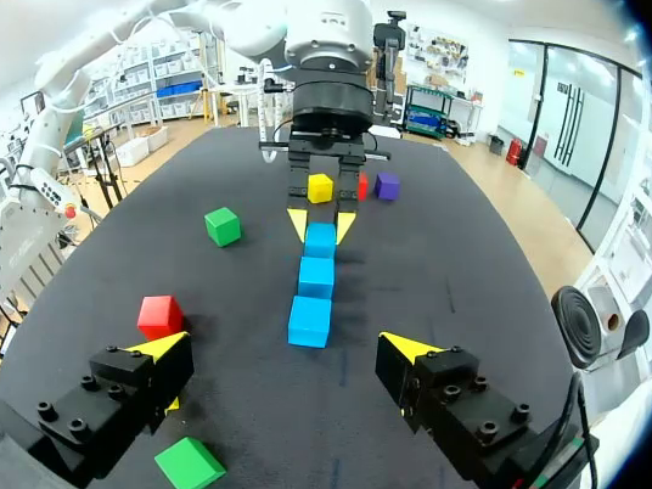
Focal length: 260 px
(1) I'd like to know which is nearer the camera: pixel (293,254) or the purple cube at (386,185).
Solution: pixel (293,254)
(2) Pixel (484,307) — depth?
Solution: 240 mm
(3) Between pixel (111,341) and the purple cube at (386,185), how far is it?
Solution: 399 mm
